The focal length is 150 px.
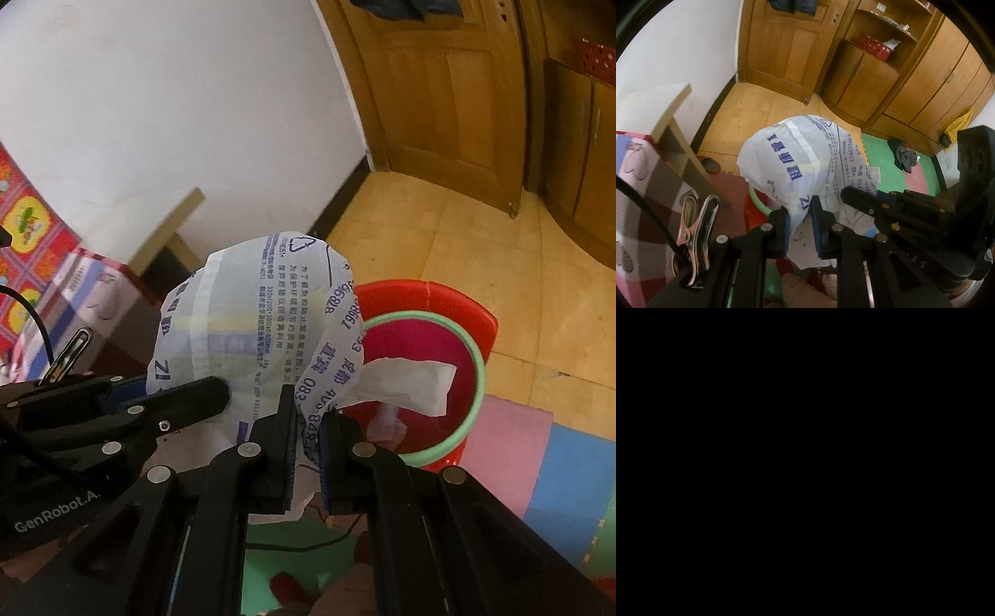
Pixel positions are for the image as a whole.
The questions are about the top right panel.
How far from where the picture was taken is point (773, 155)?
4.37 inches

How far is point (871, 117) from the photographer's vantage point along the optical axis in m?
1.258

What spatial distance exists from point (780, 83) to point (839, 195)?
4.776 feet

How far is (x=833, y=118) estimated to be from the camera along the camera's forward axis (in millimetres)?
1402

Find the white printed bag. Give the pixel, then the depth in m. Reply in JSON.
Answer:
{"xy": [796, 165], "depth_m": 0.109}

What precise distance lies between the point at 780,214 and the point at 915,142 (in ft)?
6.399

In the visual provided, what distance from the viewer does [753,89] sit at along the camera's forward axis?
1.364 meters

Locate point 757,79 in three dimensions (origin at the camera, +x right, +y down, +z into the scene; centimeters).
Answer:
(-45.0, -90.0, 134.2)

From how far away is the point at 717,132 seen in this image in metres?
1.014

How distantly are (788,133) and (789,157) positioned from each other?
2.6 centimetres

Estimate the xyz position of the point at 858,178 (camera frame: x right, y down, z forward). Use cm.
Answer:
(6.2, 1.7, 14.5)

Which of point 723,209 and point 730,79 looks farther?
point 730,79

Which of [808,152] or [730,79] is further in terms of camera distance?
[730,79]

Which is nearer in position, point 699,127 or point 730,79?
point 699,127

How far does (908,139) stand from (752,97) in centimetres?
180.3

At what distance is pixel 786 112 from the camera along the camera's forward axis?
1288 millimetres

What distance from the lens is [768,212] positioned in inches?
13.89

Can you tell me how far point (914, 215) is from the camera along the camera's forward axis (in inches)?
3.98
